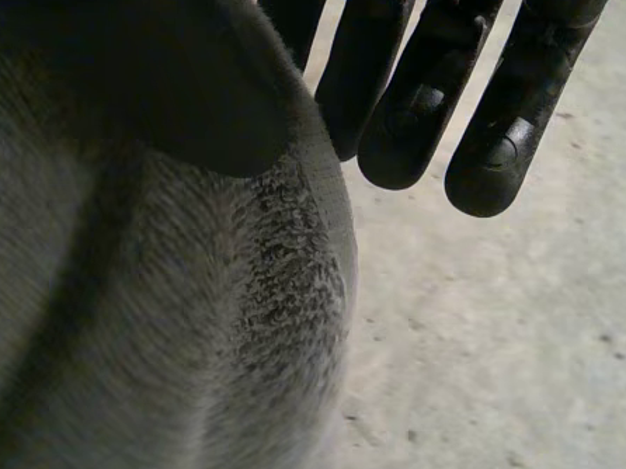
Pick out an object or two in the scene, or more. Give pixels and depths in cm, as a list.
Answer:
- grey concrete wall (573, 362): 59.9 cm

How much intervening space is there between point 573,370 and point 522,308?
0.264 feet

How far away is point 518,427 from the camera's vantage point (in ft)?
1.825

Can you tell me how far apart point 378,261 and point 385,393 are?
5.44 inches

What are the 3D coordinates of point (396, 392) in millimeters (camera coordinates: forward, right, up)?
(541, 80, -151)

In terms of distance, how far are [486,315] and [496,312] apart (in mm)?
13

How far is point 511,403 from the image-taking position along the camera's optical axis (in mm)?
564

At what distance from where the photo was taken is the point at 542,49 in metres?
0.116

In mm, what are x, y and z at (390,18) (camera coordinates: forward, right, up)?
(137, 20, 55)

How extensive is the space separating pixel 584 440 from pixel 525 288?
6.38 inches

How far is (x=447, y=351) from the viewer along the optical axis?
0.571 m

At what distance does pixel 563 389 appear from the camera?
0.584 meters

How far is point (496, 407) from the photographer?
0.559 metres

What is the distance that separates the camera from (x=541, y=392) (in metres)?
0.577

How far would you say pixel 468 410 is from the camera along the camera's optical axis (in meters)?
0.549
